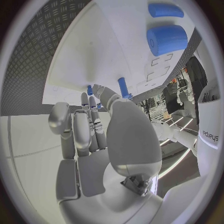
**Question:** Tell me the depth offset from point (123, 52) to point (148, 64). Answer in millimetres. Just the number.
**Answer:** 29

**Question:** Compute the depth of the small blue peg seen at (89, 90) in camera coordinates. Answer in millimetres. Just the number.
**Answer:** 126

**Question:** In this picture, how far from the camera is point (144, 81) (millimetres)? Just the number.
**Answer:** 186

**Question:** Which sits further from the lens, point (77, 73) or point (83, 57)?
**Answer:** point (77, 73)

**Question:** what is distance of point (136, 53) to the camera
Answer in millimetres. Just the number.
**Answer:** 83

